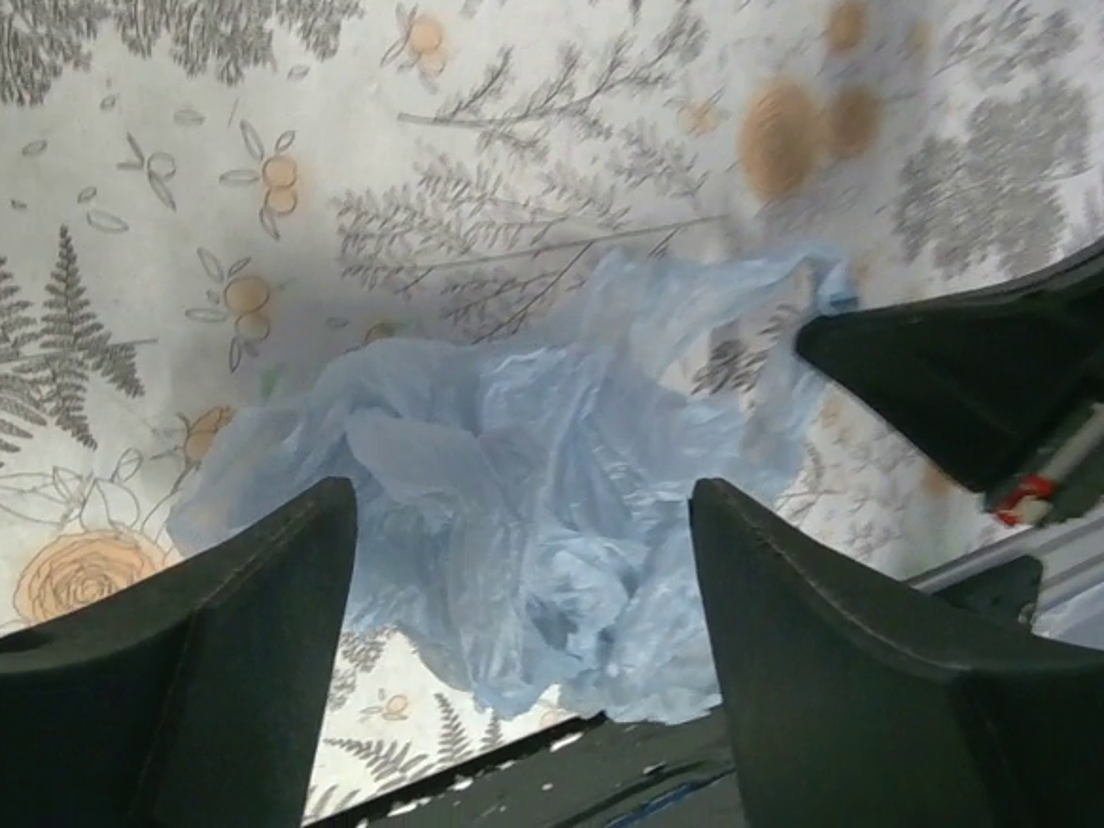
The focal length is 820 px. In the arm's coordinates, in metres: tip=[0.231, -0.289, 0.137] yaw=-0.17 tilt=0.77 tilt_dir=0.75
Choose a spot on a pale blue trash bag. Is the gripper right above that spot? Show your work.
Pale blue trash bag: at (520, 450)
Where the gripper would land: (383, 385)
Error right in the image: about 0.023 m
Error up in the image: about -0.012 m
Image right, in the arm's axes = (cos(yaw), sin(yaw)) = (cos(-0.17), sin(-0.17)) = (0.986, -0.169)
Image up, in the arm's axes = (-sin(yaw), cos(yaw)) = (0.169, 0.986)
Move = error right * image right + error up * image up = 0.023 * (0.986, -0.169) + (-0.012) * (0.169, 0.986) = (0.021, -0.016) m
New position = tip + move = (0.231, -0.289) + (0.021, -0.016) = (0.252, -0.305) m
Length of the move = sqrt(0.021^2 + (-0.016)^2) = 0.026 m
Lined up (within 0.02 m)? 0.026 >= 0.02, so no
